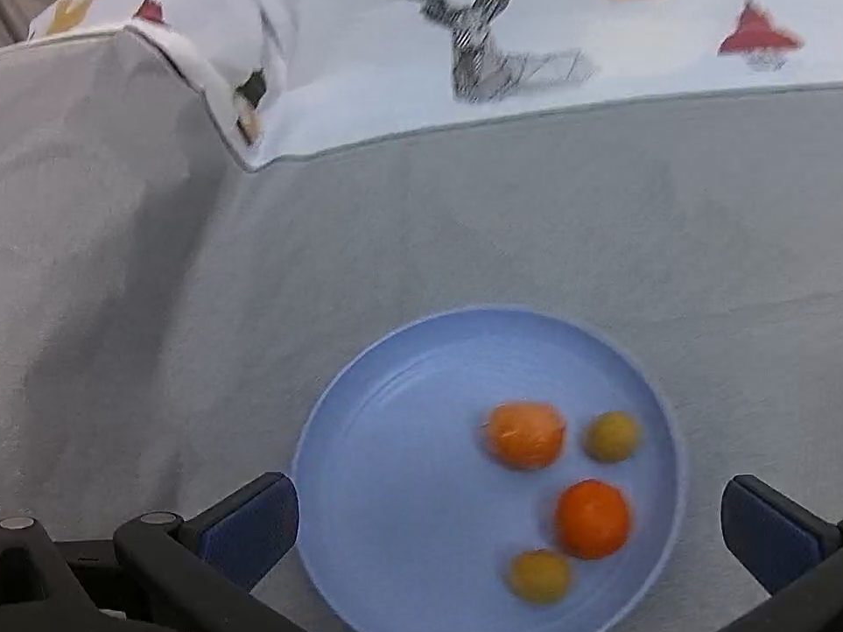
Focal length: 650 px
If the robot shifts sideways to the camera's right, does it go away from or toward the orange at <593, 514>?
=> Toward
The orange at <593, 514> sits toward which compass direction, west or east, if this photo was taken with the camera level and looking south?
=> West
